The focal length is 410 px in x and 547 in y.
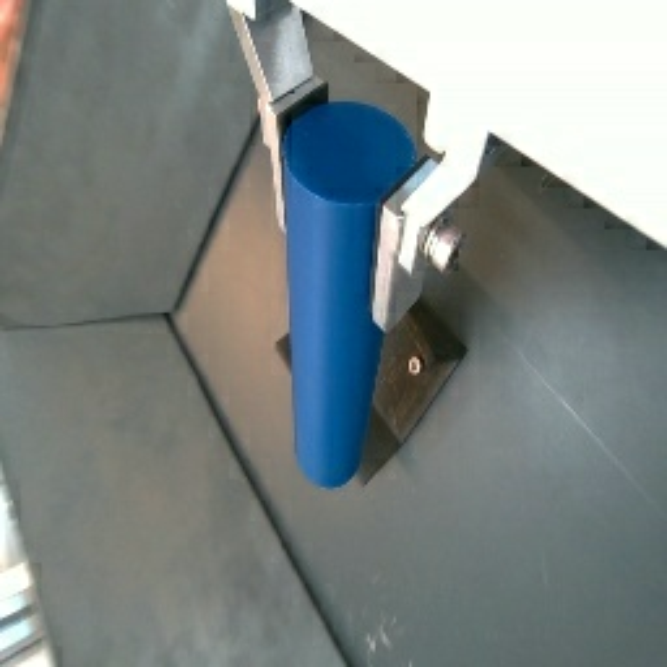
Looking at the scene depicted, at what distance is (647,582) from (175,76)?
1.576 ft

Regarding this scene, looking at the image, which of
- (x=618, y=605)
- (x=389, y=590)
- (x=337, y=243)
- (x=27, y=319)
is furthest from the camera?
(x=27, y=319)

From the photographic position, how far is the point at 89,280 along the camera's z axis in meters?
0.475

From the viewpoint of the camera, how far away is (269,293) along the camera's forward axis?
41.2cm

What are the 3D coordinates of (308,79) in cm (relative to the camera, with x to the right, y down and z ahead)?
(-0.6, -6.3, 13.3)

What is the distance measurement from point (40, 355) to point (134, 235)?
163 mm

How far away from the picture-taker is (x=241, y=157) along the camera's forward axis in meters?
0.431

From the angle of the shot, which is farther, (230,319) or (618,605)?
(230,319)

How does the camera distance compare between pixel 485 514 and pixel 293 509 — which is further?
pixel 293 509

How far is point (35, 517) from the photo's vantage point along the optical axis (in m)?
0.405

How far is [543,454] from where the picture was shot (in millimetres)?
277

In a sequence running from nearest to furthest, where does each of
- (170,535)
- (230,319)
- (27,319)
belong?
1. (170,535)
2. (230,319)
3. (27,319)

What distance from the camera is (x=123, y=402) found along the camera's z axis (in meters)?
0.455

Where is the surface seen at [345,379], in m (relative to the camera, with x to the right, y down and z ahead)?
(0.008, 0.014, 0.166)

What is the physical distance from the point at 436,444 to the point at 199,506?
0.242 metres

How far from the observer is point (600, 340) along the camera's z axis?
25.8cm

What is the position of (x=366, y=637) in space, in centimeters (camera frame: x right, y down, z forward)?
(3.5, 20.1, 35.5)

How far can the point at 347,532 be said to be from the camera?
36.5cm

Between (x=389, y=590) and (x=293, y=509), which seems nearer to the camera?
(x=389, y=590)

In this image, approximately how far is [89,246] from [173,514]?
246 mm

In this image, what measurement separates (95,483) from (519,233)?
0.433 meters

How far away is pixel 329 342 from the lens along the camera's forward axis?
153mm

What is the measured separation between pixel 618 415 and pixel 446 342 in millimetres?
110
